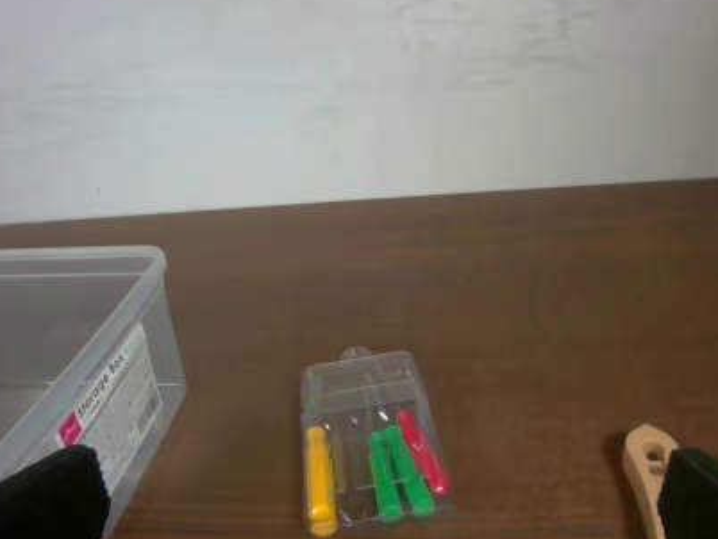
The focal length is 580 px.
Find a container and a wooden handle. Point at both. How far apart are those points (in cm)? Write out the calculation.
Container: at (375, 472), depth: about 29.6 cm
Wooden handle: at (649, 445), depth: about 28.9 cm
Gap across the image: about 13.8 cm
Depth gap = 29.6 - 28.9 = 0.7 cm
Straight-line distance = sqrt(gap across the image^2 + depth gap^2) = sqrt(13.8^2 + 0.7^2) = 13.8 cm
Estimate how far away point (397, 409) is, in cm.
32.5
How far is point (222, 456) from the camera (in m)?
0.32
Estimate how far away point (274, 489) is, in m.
0.30
